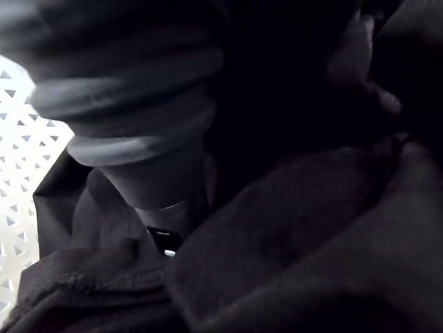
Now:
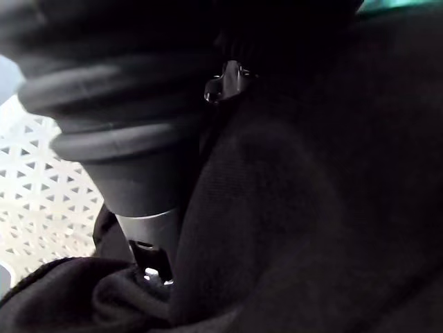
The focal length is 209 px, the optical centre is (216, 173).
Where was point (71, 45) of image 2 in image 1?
on the gripper
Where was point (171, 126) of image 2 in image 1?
moved
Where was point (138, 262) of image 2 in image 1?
on the gripper
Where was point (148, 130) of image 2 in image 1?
moved
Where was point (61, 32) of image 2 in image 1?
on the gripper
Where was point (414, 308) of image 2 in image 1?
on the gripper
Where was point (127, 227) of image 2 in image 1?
on the gripper
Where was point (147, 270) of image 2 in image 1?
on the gripper
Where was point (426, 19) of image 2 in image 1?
out of view
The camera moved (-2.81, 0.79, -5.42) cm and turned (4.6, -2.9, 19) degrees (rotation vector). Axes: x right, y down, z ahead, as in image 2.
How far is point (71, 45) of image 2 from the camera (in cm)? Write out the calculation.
Same point in image 1: it moves with the camera, so can't triangulate
Depth ≈ 4.3 cm
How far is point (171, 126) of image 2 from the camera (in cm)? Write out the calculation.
Same point in image 1: it moved, so can't triangulate
Depth ≈ 5.7 cm
